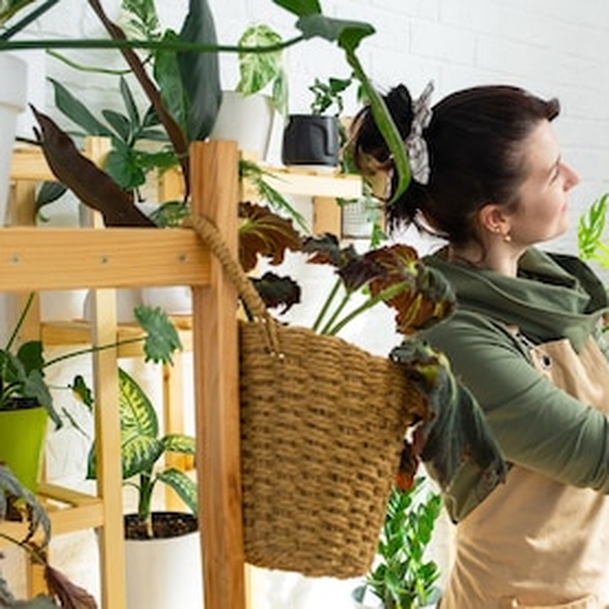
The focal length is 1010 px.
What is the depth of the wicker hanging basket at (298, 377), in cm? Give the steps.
Opposite edges: (203, 217), (264, 568)
True size ≈ 24.9 cm
Size in the image = √((264 - 203)² + (568 - 217)²) = 356 px
Depth = focal length · true size / size in the image = 1010 · 24.9 / 356 = 70.6 cm
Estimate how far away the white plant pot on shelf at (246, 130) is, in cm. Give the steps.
Opposite edges: (263, 95), (244, 158)
True size ≈ 10.3 cm
Size in the image = √((263 - 244)² + (158 - 95)²) = 66 px
Depth = focal length · true size / size in the image = 1010 · 10.3 / 66 = 157.6 cm
